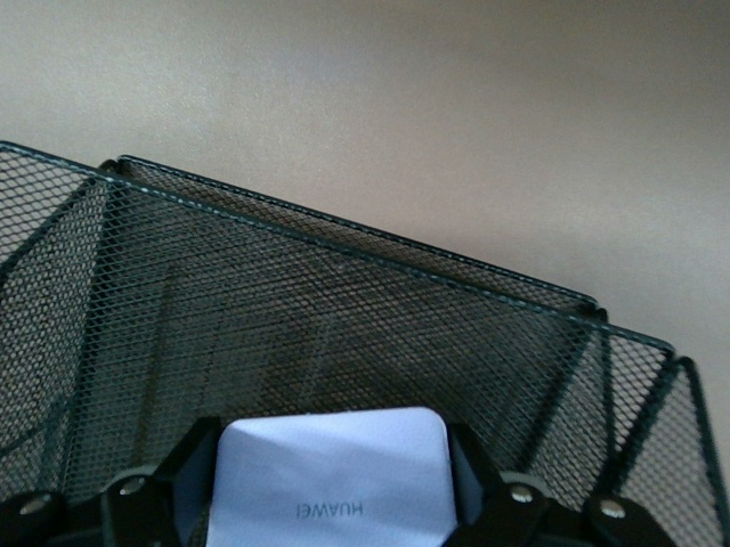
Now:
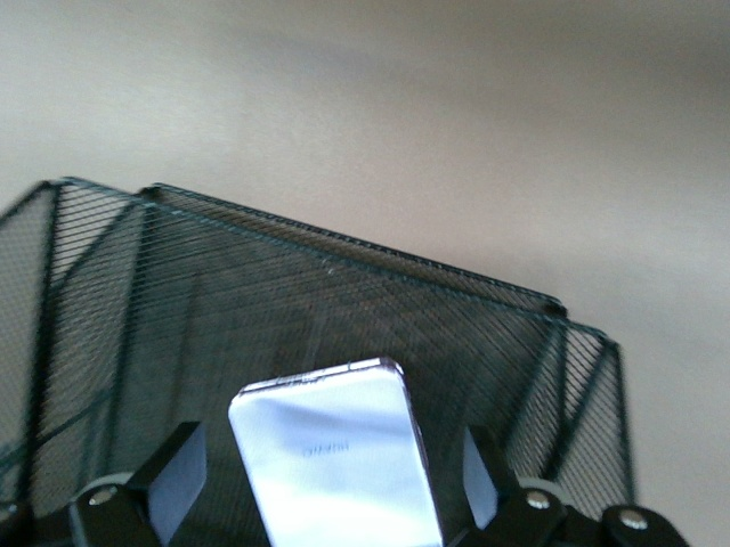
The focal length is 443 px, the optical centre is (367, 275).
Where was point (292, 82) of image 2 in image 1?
[290, 36]
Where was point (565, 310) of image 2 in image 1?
[605, 312]
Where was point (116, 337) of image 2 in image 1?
[77, 339]
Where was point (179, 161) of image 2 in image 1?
[152, 129]
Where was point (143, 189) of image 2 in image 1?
[107, 162]
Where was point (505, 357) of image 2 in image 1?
[533, 364]
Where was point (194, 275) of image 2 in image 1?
[170, 266]
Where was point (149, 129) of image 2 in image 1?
[115, 89]
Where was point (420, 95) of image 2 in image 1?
[443, 55]
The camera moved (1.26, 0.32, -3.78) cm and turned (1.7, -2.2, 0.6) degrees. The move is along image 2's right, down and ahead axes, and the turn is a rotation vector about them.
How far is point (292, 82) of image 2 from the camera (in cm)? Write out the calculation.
In image 1: (290, 36)
Lens distortion: small
With the camera's turn undone = (290, 36) rotated by (-1.7, 2.2, -0.6) degrees = (306, 55)
Shift in y = 55 − 82 = -27 px
Pixels from centre = 55 − 275 = -220 px
Depth = (focal length × move down − pixels from centre × move ahead) ÷ shift = (443 × 0.32 − (-220) × (-3.78)) ÷ (-27) = (141.76 − 831.6) ÷ (-27) = -689.84 ÷ (-27) = 25.5 cm
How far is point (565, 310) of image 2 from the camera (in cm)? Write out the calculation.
In image 1: (605, 312)
Lens distortion: small
With the camera's turn undone = (605, 312) rotated by (-1.7, 2.2, -0.6) degrees = (629, 324)
Shift in x = 629 − 565 = 64 px
Pixels from centre = 629 − 367 = 262 px
Depth = (focal length × move right − pixels from centre × move ahead) ÷ shift = (443 × 1.26 − 262 × (-3.78)) ÷ 64 = (558.18 − (-990.36)) ÷ 64 = 1548.54 ÷ 64 = 24.2 cm
